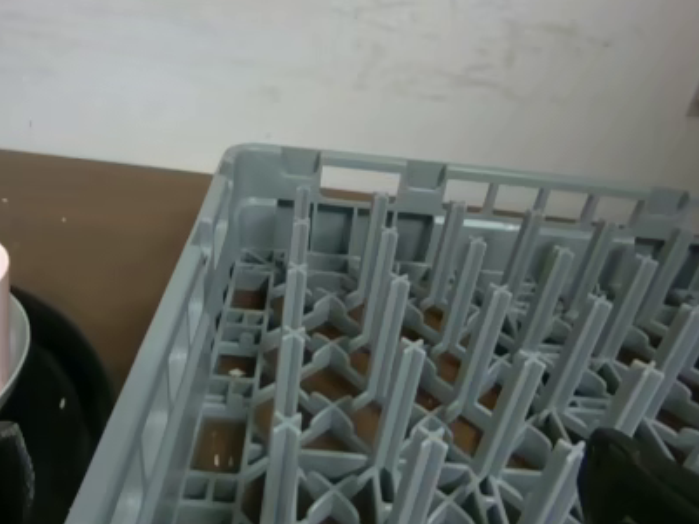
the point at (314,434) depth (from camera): 12 in
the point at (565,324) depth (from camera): 17 in
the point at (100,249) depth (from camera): 18 in
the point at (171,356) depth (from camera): 9 in
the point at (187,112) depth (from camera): 23 in
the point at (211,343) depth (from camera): 13 in
